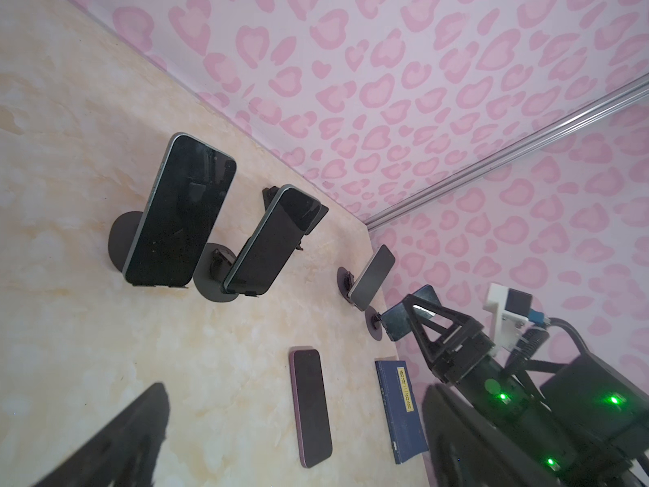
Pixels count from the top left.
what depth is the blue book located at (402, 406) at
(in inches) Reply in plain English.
It's 25.9 inches away.
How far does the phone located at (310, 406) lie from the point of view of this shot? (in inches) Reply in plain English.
Around 16.6 inches.
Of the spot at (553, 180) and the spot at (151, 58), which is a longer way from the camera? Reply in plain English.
The spot at (553, 180) is further.
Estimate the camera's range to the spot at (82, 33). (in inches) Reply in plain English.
That's 13.0 inches.
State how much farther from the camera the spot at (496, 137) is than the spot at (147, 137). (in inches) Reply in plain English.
Something like 15.9 inches.
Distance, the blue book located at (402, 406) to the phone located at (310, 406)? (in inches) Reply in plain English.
The distance is about 13.1 inches.
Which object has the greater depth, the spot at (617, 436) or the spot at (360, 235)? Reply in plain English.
I'd go with the spot at (360, 235).
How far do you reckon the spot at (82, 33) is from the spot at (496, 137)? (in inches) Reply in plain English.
About 34.6 inches, straight-line.
